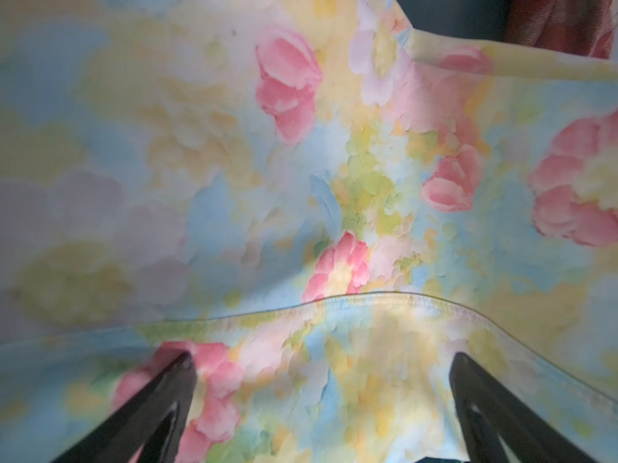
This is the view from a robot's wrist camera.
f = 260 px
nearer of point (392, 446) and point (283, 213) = point (283, 213)
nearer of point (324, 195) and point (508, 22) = point (324, 195)
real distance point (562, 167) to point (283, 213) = 5.1 inches
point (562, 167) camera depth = 4.4 inches
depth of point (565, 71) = 4.2 inches
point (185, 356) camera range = 3.7 inches
